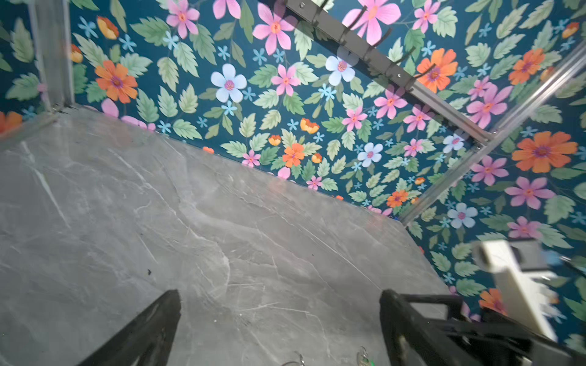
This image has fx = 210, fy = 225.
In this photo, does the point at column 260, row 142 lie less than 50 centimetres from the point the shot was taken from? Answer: Nope.
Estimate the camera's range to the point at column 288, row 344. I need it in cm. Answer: Roughly 31.9 centimetres from the viewpoint.
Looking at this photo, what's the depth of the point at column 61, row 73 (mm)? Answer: The point at column 61, row 73 sits about 468 millimetres away.
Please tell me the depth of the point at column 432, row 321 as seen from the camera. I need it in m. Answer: Somewhere near 0.204 metres.
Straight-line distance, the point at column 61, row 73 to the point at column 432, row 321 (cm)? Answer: I get 79.5 centimetres.
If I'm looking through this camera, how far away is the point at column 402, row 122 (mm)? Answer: Somewhere near 656 millimetres.
